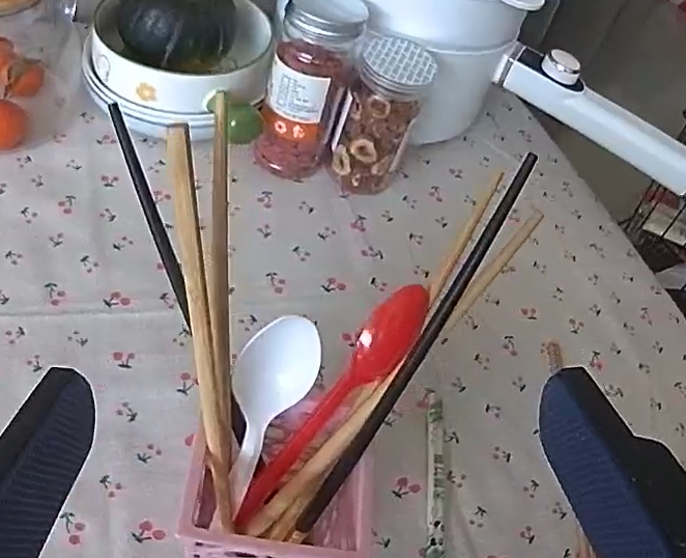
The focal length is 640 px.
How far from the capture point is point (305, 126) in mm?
474

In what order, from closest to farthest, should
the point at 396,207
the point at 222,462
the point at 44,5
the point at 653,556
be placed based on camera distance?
the point at 653,556 → the point at 222,462 → the point at 44,5 → the point at 396,207

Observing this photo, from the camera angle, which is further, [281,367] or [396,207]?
[396,207]

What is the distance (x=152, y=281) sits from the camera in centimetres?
41.9

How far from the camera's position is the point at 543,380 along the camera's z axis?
1.496 feet

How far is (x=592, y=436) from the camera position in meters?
0.093

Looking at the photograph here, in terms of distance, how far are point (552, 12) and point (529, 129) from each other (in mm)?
188

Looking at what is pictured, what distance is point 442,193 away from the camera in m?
0.560

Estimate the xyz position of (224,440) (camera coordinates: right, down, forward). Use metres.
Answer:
(-0.050, 0.069, 0.262)

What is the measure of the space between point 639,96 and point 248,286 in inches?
60.75

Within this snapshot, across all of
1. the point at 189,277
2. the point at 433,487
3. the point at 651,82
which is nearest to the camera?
the point at 189,277

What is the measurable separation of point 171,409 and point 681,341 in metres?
0.430

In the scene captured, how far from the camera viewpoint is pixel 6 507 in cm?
7.5

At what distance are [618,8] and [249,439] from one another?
112.5 centimetres

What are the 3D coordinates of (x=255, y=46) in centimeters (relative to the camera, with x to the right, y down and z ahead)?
(-7.4, -19.6, 50.9)

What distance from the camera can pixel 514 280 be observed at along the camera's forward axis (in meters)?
0.514

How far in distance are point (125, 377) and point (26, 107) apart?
0.884 feet

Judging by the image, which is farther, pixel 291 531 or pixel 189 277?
pixel 291 531

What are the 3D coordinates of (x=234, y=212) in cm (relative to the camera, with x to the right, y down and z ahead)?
(-8.3, -5.1, 48.0)

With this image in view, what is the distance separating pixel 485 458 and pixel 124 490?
0.226 m

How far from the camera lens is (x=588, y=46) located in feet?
3.364

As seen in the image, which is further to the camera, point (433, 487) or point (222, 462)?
point (433, 487)

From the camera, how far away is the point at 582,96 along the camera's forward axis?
1.715ft
